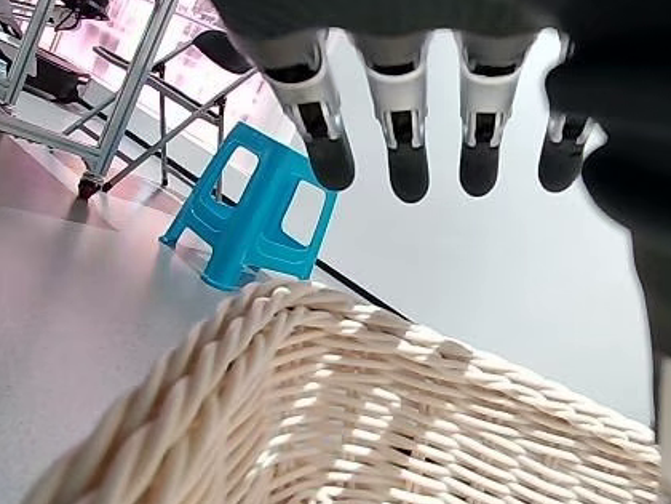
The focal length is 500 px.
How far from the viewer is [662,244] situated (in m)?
0.058

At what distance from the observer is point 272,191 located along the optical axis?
129.0cm

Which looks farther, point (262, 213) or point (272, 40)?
point (262, 213)

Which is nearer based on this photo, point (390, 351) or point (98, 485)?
point (98, 485)

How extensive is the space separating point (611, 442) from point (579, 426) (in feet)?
0.052

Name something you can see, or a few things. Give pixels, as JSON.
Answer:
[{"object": "metal rack", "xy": [56, 8]}, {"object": "blue stool", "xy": [256, 208]}]

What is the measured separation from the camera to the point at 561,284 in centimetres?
170.6

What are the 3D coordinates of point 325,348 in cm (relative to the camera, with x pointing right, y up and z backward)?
(-0.4, -3.7, -19.2)

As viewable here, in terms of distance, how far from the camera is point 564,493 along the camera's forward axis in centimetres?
19.5

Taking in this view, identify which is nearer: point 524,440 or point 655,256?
point 655,256

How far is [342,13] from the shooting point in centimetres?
8.2

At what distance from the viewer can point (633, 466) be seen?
0.630ft

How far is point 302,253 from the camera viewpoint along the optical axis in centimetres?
136.0

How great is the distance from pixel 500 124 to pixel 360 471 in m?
0.144

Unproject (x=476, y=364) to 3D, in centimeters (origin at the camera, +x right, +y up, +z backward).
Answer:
(5.8, -4.5, -19.7)

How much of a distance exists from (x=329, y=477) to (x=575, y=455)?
106 mm

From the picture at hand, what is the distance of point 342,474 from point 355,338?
58 millimetres

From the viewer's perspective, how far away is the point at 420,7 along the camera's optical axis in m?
0.076
